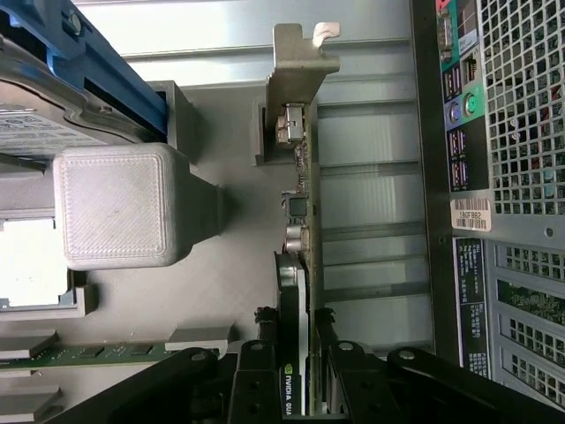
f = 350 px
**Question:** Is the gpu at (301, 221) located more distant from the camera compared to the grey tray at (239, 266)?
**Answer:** no

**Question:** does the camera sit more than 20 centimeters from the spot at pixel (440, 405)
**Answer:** no

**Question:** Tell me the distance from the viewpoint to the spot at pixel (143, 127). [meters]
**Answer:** 0.16 meters from the camera.

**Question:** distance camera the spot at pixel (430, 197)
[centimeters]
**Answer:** About 21 centimeters.

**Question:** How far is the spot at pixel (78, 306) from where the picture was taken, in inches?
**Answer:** Its depth is about 8 inches.

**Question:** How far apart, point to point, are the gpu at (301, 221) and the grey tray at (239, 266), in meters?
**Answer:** It's about 0.08 meters.

